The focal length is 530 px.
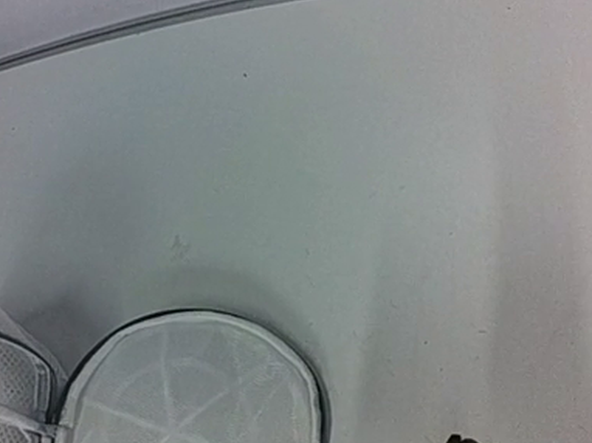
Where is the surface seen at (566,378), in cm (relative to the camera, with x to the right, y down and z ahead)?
(14.4, 8.3, 25.0)

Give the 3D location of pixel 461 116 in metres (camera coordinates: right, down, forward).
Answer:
(0.116, -0.072, 0.355)

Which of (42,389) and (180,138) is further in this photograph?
(180,138)

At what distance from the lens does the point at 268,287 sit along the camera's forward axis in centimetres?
34.0

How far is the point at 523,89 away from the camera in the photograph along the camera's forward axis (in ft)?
1.144

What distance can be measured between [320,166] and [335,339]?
5.03 inches

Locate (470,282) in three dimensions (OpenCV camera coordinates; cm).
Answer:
(10.1, 3.5, 29.6)

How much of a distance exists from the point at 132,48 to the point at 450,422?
1.610 ft

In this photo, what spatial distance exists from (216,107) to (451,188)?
21.7cm

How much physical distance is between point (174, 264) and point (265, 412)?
133 millimetres

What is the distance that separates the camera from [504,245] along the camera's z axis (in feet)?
0.982

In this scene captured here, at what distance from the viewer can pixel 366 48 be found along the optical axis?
1.377 feet

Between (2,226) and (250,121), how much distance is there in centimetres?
27.2

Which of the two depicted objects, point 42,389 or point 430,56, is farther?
point 430,56

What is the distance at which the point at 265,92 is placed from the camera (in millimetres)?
434

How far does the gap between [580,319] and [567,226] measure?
0.058 m

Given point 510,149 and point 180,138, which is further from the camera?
point 180,138

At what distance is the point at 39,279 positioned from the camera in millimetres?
414

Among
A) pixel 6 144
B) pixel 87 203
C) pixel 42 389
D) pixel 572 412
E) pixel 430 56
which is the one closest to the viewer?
pixel 572 412

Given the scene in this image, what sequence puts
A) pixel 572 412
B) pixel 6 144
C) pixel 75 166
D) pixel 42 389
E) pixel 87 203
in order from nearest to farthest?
pixel 572 412
pixel 42 389
pixel 87 203
pixel 75 166
pixel 6 144

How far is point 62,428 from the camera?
286 millimetres

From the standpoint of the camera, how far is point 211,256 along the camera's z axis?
368 millimetres

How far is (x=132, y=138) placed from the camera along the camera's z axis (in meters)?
0.464
